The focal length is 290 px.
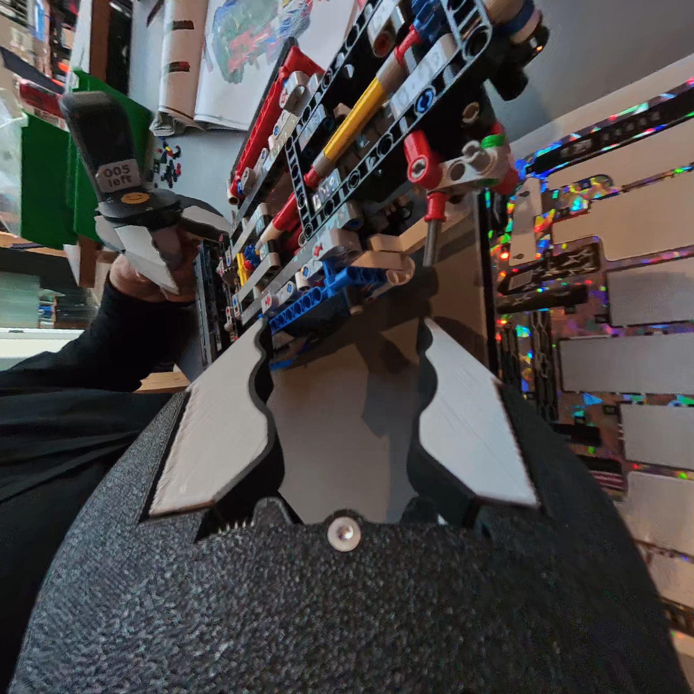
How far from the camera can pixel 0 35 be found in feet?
12.24

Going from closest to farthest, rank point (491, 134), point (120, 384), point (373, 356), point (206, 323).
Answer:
point (491, 134), point (373, 356), point (206, 323), point (120, 384)

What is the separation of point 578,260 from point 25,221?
108.2cm

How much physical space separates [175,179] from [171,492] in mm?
562

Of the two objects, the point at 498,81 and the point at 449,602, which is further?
the point at 498,81

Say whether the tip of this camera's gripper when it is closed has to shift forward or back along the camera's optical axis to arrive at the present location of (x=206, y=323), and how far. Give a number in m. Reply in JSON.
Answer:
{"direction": "forward", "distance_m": 0.075}

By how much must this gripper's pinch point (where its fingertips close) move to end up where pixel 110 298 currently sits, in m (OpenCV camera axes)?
(-0.307, -0.049, 0.225)

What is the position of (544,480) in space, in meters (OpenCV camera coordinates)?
(0.044, 0.030, 0.065)

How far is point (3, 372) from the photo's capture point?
0.39m

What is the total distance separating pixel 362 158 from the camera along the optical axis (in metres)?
0.11

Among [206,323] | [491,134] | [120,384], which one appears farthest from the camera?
[120,384]

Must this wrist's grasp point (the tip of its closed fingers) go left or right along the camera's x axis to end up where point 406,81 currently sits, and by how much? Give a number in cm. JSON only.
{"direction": "right", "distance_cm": 1.8}

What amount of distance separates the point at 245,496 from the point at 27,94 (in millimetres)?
1435

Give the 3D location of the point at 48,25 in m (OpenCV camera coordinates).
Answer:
(-3.021, -3.255, 2.945)

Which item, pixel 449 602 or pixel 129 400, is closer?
pixel 449 602

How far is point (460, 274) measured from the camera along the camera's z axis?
15.4 cm

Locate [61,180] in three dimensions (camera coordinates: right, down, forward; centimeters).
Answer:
(-70.1, -41.1, 71.7)

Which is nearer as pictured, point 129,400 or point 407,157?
point 407,157

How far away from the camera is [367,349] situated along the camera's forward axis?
19.8 cm

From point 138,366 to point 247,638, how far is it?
0.54 meters

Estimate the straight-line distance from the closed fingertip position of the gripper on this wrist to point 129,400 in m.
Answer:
0.41

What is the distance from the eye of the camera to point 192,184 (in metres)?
0.42

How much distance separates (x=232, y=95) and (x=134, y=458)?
37.7cm

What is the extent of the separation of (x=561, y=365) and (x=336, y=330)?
0.437 ft

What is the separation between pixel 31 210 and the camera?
70.3 cm

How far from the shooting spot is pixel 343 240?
109 mm

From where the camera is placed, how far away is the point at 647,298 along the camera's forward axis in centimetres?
10.6
